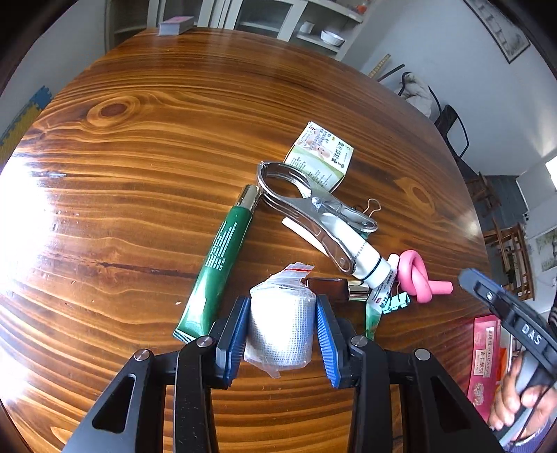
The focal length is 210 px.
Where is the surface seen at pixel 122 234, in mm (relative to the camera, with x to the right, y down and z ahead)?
(-118, -6, 127)

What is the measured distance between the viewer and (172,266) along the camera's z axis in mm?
136

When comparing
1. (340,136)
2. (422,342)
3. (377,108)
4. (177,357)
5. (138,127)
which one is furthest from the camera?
(377,108)

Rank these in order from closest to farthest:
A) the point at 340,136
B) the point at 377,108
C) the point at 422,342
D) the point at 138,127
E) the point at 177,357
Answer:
the point at 177,357, the point at 138,127, the point at 422,342, the point at 340,136, the point at 377,108

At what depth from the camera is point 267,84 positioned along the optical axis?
0.24 meters

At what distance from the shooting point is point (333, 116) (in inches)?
10.31

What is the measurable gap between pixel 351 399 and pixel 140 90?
0.40 meters

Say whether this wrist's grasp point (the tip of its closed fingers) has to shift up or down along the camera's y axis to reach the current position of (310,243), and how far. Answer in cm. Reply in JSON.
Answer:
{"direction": "up", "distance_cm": 3.4}

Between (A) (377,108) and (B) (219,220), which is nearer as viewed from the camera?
(B) (219,220)

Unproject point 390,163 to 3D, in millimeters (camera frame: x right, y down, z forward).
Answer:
(163, -118, 274)

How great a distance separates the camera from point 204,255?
0.15 meters

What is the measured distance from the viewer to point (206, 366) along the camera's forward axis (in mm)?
66

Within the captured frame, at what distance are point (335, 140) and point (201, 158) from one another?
4.73 inches

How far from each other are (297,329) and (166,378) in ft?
0.21

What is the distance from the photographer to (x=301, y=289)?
0.11 m

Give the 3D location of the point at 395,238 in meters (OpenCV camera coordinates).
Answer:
(0.133, -0.005, 0.224)

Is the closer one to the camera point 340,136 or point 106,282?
point 106,282

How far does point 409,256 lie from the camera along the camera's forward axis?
0.19m

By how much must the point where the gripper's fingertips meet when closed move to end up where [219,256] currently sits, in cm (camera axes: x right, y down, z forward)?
(-3.9, -2.6, 0.4)

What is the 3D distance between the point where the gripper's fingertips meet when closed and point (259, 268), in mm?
36

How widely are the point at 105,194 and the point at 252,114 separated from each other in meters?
0.17

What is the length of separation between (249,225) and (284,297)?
83mm

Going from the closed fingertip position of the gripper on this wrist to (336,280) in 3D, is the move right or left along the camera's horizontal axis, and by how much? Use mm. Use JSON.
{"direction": "right", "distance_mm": 42}

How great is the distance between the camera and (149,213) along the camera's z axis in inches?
5.50

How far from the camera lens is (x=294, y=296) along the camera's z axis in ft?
0.33

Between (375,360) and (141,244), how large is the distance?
0.514ft
